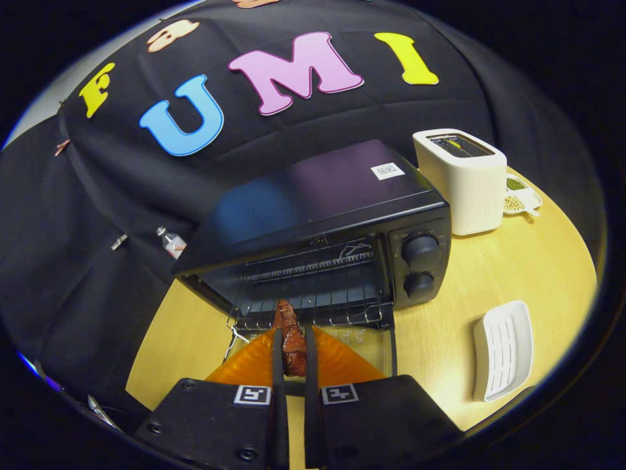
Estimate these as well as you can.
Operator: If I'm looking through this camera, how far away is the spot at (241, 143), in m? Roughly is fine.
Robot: 0.62 meters
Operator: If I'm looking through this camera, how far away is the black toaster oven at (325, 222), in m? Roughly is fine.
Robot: 0.19 meters
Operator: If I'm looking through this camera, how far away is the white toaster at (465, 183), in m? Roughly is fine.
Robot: 0.25 meters
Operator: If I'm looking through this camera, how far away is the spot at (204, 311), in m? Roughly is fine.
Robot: 0.42 meters
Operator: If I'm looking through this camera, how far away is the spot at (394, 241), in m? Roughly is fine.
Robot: 0.18 meters
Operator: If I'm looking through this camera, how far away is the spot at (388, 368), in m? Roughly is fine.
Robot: 0.21 meters
